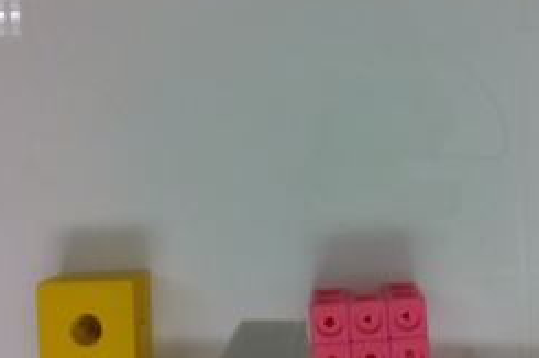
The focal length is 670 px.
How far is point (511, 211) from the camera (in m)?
0.374
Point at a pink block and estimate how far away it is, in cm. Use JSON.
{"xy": [331, 304], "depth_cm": 34.1}
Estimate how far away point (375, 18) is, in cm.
37.0
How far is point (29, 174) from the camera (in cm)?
37.1
